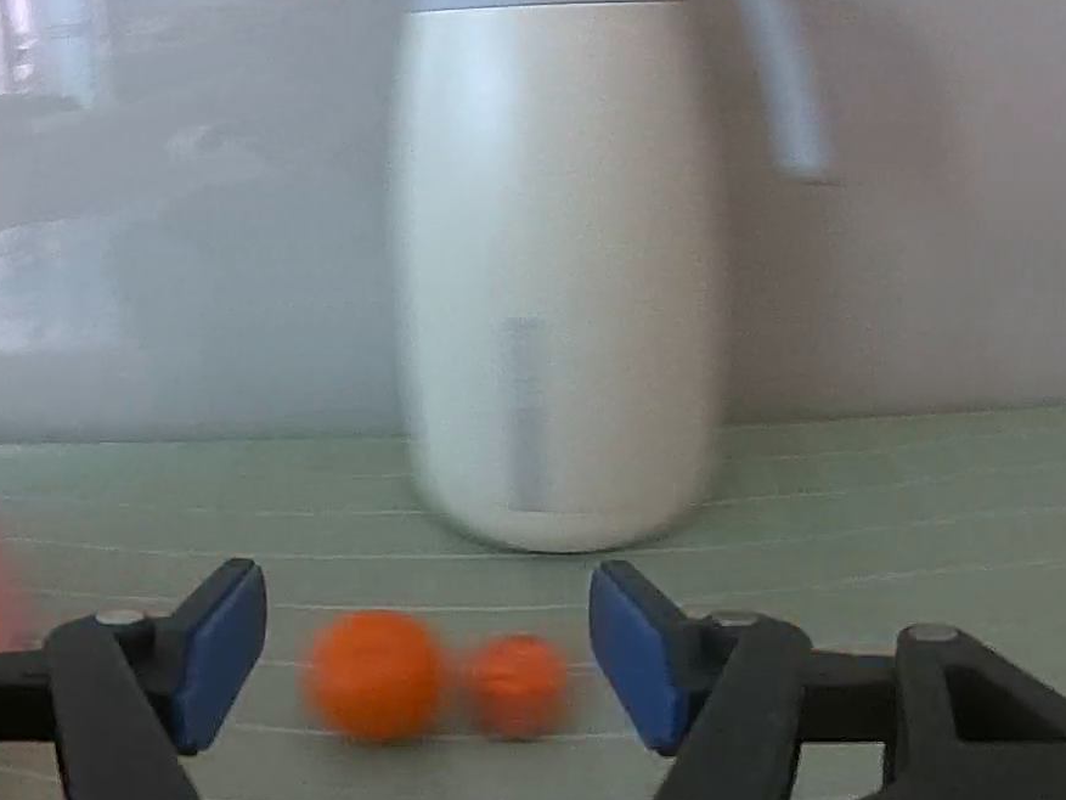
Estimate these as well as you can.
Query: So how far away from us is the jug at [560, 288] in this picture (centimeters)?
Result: 31.3 centimeters
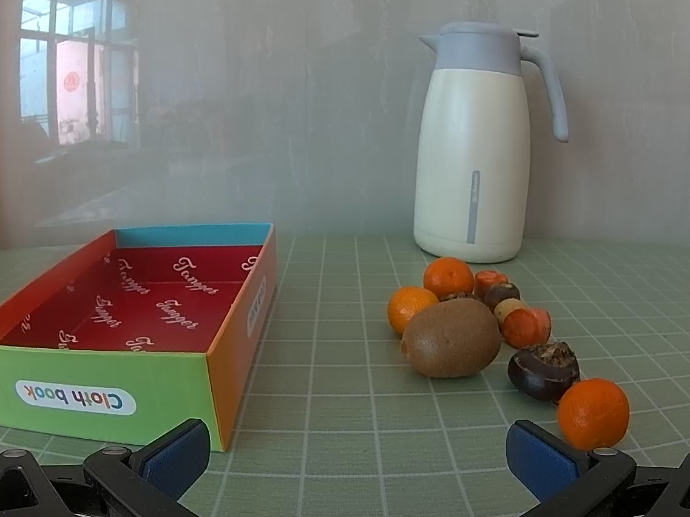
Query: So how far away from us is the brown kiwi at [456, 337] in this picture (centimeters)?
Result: 26.0 centimeters
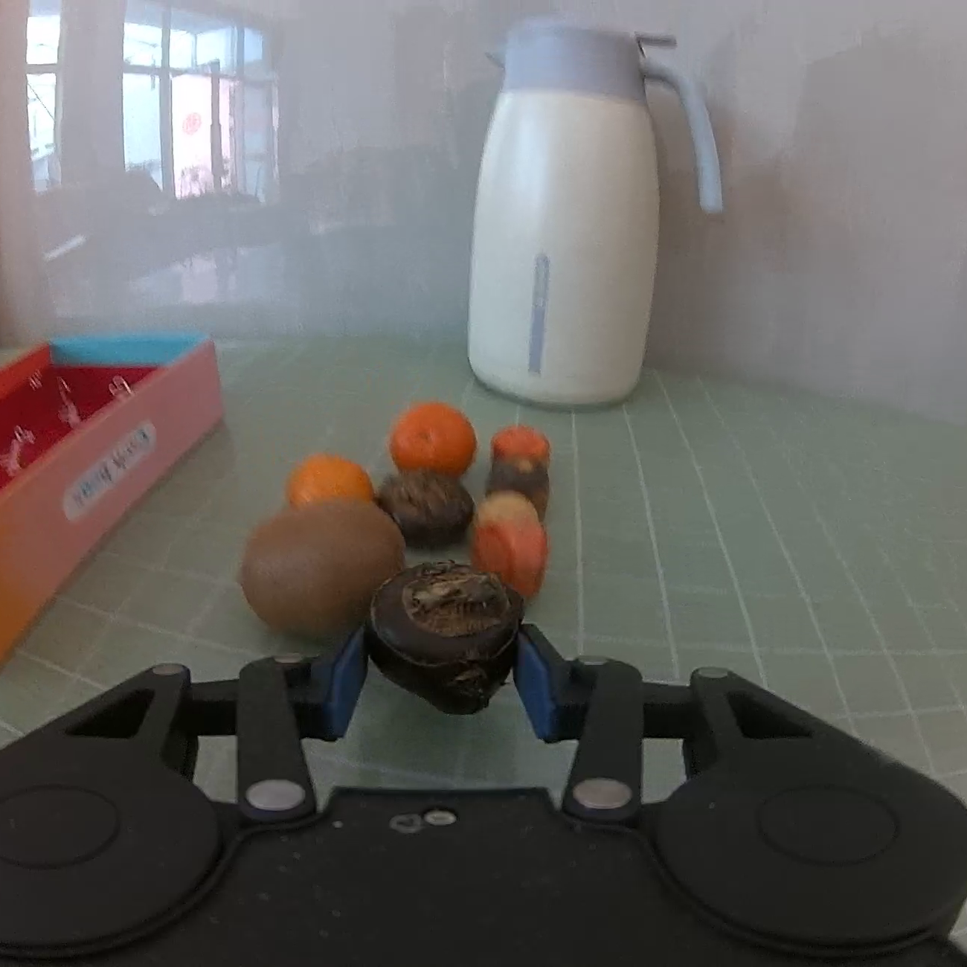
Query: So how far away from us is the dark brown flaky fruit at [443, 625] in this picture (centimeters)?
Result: 12.2 centimeters
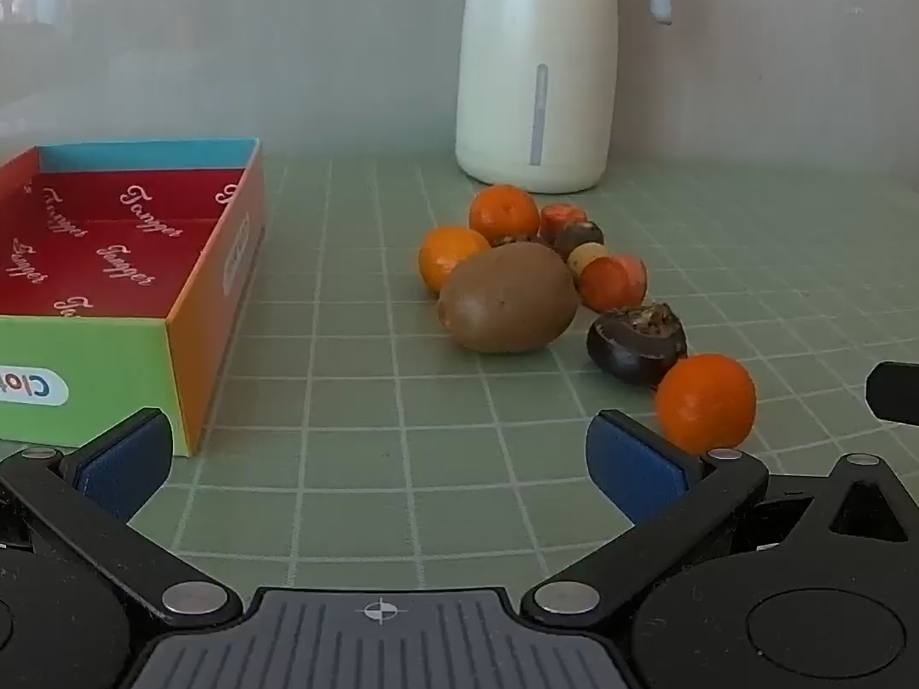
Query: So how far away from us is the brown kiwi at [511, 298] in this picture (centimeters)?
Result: 26.1 centimeters
